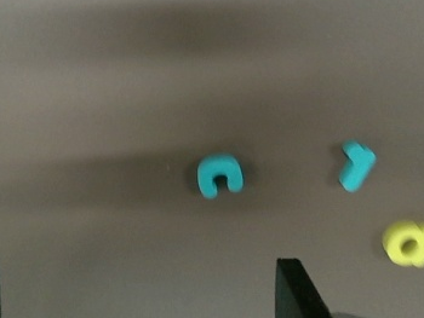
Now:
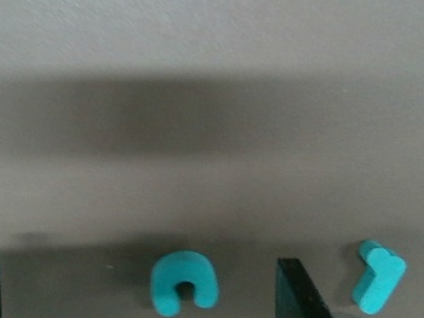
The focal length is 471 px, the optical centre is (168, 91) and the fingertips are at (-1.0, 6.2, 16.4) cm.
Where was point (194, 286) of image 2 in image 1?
[227, 177]
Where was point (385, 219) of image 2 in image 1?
[361, 124]
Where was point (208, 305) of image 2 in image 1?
[237, 190]
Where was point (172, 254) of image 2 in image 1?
[210, 156]
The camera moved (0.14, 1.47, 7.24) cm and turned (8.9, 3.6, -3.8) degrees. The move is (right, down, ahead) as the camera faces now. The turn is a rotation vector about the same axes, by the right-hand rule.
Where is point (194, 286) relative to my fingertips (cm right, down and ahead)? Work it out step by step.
Match in image 1: (227, 177)
Lens distortion: small
Corrected for the turn = (227, 177) rotated by (-8.9, -3.6, 3.8) degrees = (190, 258)
Shift in y = 258 - 286 = -28 px
Pixels from centre = 258 - 91 = 167 px
Depth = (focal length * move down - pixels from centre * move ahead) / shift = (471 * 1.47 - 167 * 7.24) / (-28) = (692.37 - 1209.08) / (-28) = -516.71 / (-28) = 18.5 cm
Right of the camera = (x - centre x) * depth / focal length = (194 - 168) * 18.5 / 471 = 1.0 cm
Down from the camera = (y - centre y) * depth / focal length = (286 - 91) * 18.5 / 471 = 7.7 cm
From the fingertips = (right, down, depth) - fingertips = (1.0, 7.7, 18.5) - (-1.0, 6.2, 16.4) = (2.0, 1.5, 2.1) cm
If I closed now, would that point be between the fingertips? no
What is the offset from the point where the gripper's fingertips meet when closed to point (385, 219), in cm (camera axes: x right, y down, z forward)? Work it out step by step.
Match in image 1: (361, 124)
Lens distortion: small
Corrected for the turn = (361, 124) rotated by (-8.9, -3.6, 3.8) degrees = (327, 209)
Shift in x = 327 - 385 = -58 px
Pixels from centre = 327 - 168 = 159 px
Depth = (focal length * move right - pixels from centre * move ahead) / shift = (471 * 0.14 - 159 * 7.24) / (-58) = (65.94 - 1151.16) / (-58) = -1085.22 / (-58) = 18.7 cm
Right of the camera = (x - centre x) * depth / focal length = (385 - 168) * 18.7 / 471 = 8.6 cm
Down from the camera = (y - centre y) * depth / focal length = (219 - 91) * 18.7 / 471 = 5.1 cm
From the fingertips = (right, down, depth) - fingertips = (8.6, 5.1, 18.7) - (-1.0, 6.2, 16.4) = (9.6, -1.1, 2.3) cm
If I closed now, would that point be between the fingertips? no
